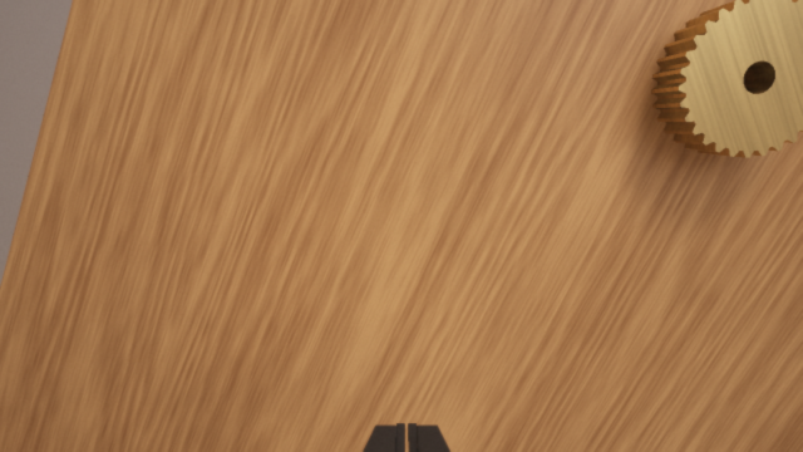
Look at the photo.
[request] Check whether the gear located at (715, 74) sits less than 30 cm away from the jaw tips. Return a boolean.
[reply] true
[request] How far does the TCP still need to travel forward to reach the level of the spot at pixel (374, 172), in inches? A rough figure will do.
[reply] Looks like 3 in.
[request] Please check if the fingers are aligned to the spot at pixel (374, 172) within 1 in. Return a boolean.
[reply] false
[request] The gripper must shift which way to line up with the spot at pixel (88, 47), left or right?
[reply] Left.
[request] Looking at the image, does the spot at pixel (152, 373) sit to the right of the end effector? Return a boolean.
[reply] false
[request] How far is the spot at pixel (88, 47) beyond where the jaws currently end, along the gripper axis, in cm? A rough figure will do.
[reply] About 9 cm.
